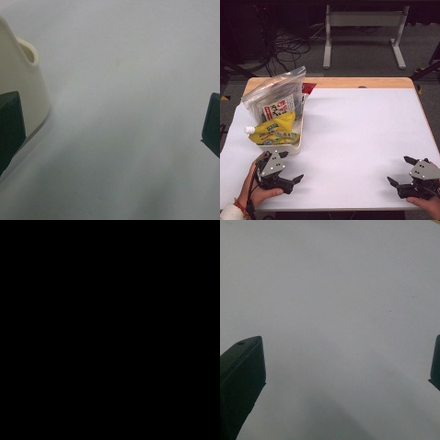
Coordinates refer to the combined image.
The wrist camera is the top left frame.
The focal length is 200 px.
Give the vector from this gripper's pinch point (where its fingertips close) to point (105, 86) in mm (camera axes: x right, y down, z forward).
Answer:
(-4, -15, 62)

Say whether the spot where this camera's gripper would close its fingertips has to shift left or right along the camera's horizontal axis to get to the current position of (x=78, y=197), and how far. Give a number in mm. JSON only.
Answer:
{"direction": "left", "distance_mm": 19}

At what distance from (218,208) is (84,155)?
3.40 inches

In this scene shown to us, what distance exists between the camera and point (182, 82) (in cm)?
16.9

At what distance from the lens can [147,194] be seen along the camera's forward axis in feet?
0.399

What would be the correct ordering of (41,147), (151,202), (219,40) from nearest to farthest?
1. (151,202)
2. (41,147)
3. (219,40)

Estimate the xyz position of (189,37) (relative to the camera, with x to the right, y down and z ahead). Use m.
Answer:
(0.078, -0.071, 0.200)

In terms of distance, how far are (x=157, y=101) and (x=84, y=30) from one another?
11.7 centimetres

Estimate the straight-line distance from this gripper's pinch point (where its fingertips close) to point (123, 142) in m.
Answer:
0.044

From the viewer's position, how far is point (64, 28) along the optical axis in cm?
22.0

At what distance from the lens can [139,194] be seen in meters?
0.122

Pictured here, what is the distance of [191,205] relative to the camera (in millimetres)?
118

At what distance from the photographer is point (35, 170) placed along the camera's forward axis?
13.2 cm

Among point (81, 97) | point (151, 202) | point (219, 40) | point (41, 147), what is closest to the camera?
point (151, 202)

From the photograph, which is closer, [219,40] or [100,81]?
[100,81]

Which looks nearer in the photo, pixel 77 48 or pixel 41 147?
pixel 41 147

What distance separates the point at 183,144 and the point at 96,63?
103 mm

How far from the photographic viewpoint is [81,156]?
0.136m

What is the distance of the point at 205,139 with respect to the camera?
91 mm

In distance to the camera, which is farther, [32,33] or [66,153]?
[32,33]

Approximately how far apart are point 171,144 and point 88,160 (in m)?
0.058

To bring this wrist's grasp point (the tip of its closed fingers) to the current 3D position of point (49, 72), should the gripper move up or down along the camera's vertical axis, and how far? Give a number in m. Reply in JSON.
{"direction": "up", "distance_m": 0.030}

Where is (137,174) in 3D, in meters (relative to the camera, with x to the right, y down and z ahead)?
(0.018, 0.041, 0.128)

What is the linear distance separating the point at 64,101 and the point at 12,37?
0.258ft

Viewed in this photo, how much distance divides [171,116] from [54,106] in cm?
9.2

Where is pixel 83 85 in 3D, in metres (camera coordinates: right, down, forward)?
(-0.023, -0.021, 0.171)

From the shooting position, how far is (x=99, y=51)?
19.6 centimetres
